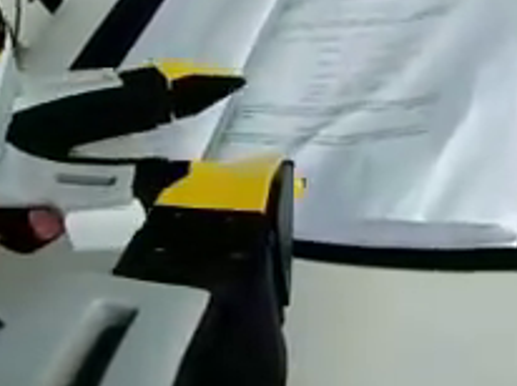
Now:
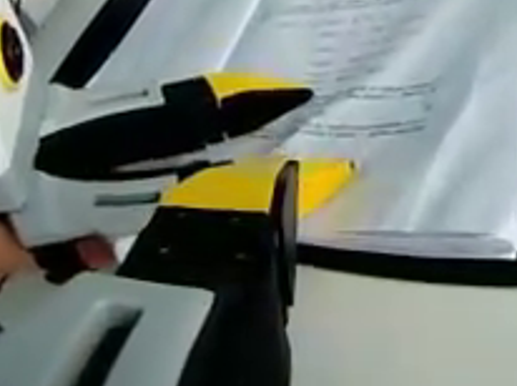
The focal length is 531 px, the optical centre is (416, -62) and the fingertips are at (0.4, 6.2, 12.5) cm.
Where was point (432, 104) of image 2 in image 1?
[434, 112]
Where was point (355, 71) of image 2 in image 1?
[358, 85]
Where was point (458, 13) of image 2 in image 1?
[456, 33]
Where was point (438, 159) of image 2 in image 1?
[441, 160]
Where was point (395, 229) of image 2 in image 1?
[397, 222]
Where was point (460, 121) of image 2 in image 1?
[462, 127]
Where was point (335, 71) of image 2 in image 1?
[338, 84]
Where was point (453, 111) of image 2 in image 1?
[454, 119]
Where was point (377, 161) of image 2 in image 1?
[381, 164]
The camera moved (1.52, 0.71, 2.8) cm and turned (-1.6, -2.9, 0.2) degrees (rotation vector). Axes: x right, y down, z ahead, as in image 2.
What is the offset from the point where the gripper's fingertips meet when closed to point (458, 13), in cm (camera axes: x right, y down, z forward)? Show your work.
Same point in image 1: (456, 33)
Lens distortion: small
Without the rotation = (456, 33) rotated by (1.6, 2.9, -0.2) degrees = (483, 18)
Parallax in x = 483 − 458 = 25 px
Pixels from centre = 483 − 416 = 67 px
Depth = (focal length × move right − pixels from centre × move ahead) / parallax = (531 × 1.52 − 67 × 2.8) / 25 = (807.12 − 187.6) / 25 = 619.52 / 25 = 24.8 cm
Right of the camera = (x − centre x) × depth / focal length = (458 − 416) × 24.8 / 531 = 2.0 cm
Down from the camera = (y − centre y) × depth / focal length = (13 − (-62)) × 24.8 / 531 = 3.5 cm
From the fingertips = (right, down, depth) − fingertips = (2.0, 3.5, 24.8) − (0.4, 6.2, 12.5) = (1.6, -2.7, 12.3) cm
If I closed now, would that point be between the fingertips? no
